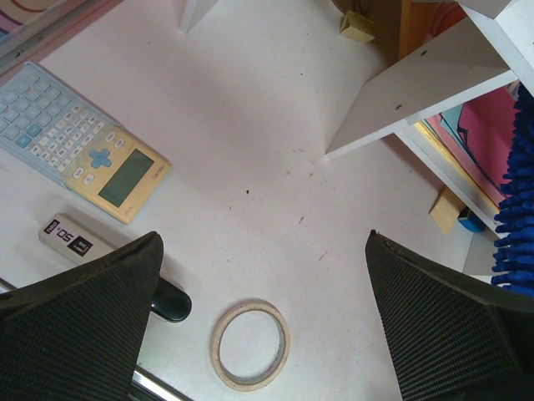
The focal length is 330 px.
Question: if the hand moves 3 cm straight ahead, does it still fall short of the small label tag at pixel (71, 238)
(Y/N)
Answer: Y.

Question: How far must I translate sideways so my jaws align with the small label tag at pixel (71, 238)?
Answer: Left: 16.5 cm.

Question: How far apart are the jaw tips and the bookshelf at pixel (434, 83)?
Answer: 28.6 cm.

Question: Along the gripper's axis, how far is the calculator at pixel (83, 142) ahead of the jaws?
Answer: 16.2 cm.

